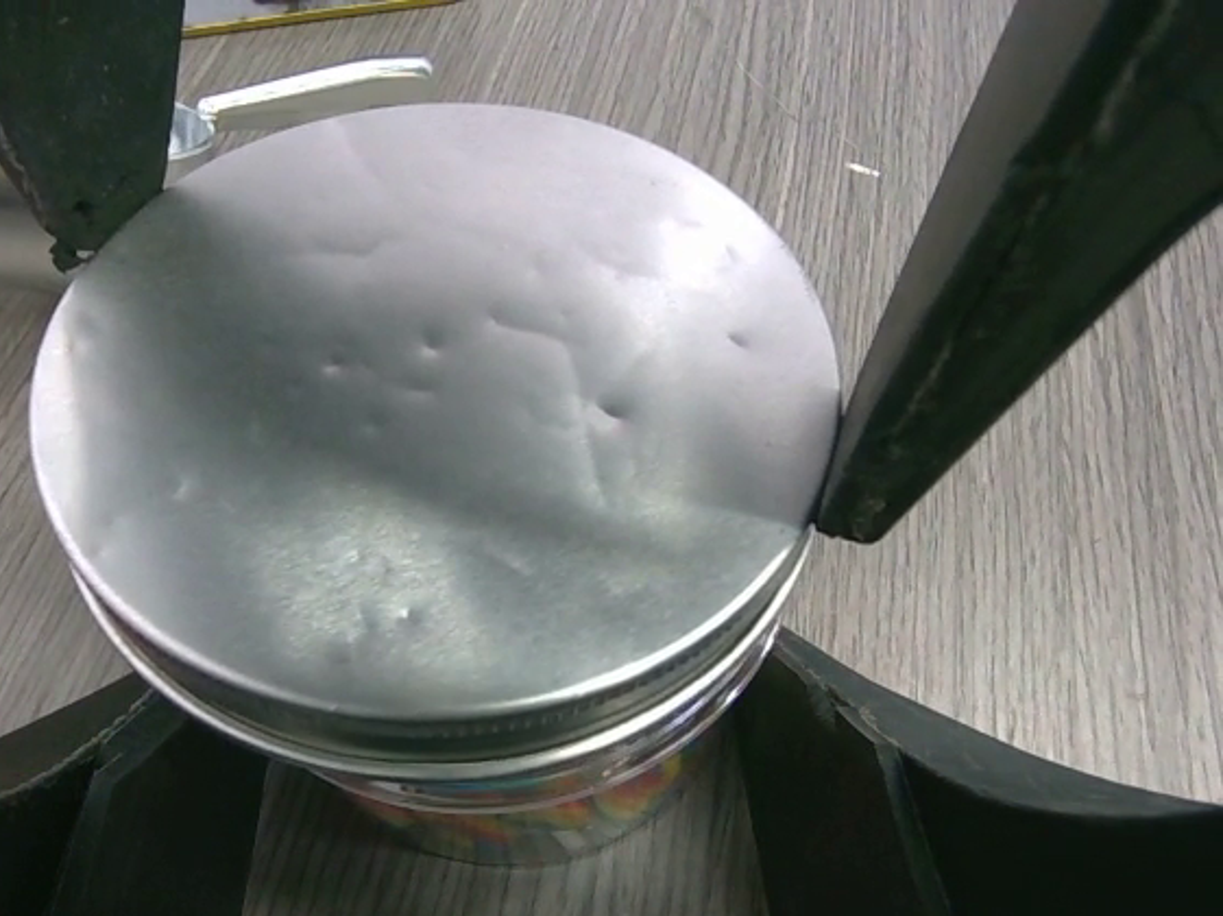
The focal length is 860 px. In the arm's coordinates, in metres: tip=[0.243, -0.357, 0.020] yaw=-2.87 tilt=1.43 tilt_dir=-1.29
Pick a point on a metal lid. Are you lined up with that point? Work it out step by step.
Metal lid: at (437, 413)
Going straight down, the gripper lands at: (508, 633)
Error right in the picture ≈ -0.003 m
Error up in the picture ≈ -0.011 m, ignoring height (the point only appears above the landing spot because of the viewpoint)
Picture right, in the arm's axes = (cos(yaw), sin(yaw)) = (cos(-2.87), sin(-2.87)) = (-0.963, -0.268)
Picture up, in the arm's axes = (-sin(yaw), cos(yaw)) = (0.268, -0.963)
Move = error right × picture right + error up × picture up = -0.003 × (-0.963, -0.268) + (-0.011) × (0.268, -0.963) = (0.000, 0.011) m
Goal = tip + move = (0.243, -0.357) + (0.000, 0.011) = (0.243, -0.346) m
Distance to move = √(0.000² + 0.011²) = 0.011 m
Lined up (within 0.02 m)? 0.011 < 0.02, so yes
